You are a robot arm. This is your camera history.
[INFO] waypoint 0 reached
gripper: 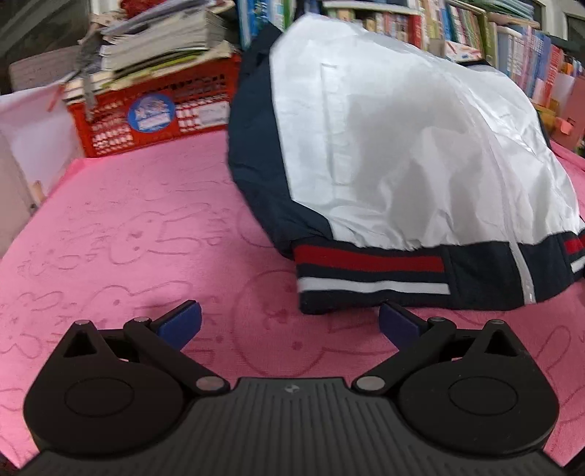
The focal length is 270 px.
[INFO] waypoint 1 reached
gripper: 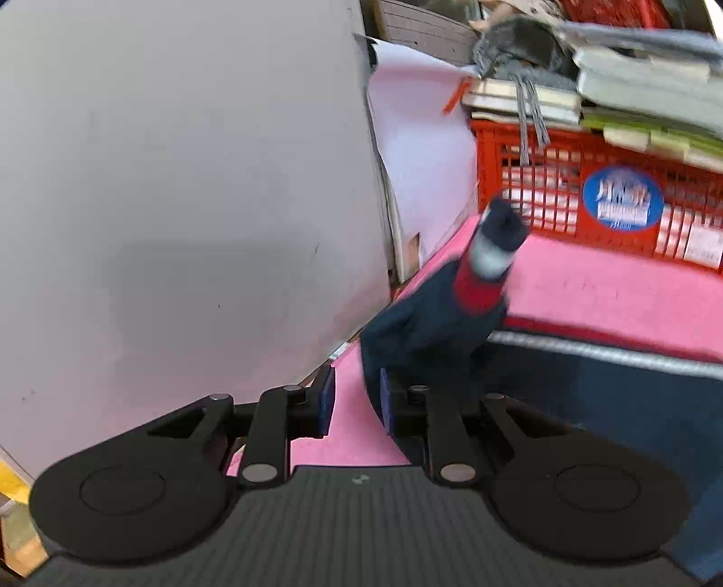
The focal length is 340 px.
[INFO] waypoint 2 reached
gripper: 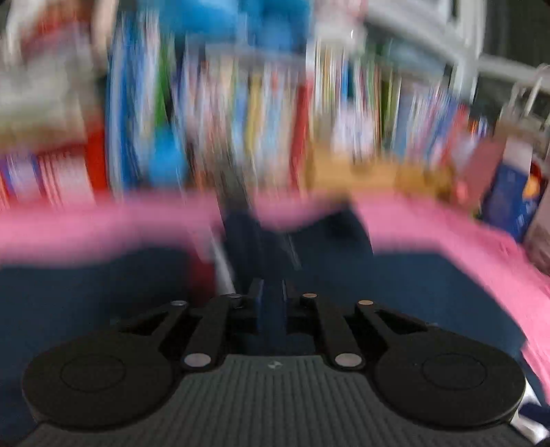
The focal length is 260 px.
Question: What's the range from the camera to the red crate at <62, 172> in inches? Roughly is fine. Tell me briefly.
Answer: 13 in.

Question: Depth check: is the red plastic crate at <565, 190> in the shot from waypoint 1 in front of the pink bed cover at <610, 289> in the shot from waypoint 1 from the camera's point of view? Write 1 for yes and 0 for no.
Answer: 0

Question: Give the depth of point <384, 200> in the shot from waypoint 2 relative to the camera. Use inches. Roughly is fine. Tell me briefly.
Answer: Its depth is about 23 in.

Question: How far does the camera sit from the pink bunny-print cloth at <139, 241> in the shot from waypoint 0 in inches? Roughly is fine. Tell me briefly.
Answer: Estimated at 9 in.

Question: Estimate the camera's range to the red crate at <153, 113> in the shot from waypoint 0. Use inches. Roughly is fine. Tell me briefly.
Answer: The camera is 17 in from the red crate at <153, 113> in the shot from waypoint 0.

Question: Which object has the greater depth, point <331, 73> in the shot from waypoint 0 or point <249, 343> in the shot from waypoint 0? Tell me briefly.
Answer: I think point <331, 73> in the shot from waypoint 0.

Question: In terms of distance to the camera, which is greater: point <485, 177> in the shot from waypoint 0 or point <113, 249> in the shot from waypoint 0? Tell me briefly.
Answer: Point <113, 249> in the shot from waypoint 0 is deeper.

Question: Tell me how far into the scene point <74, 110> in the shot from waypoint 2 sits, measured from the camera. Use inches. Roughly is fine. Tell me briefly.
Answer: The depth is 9 in.

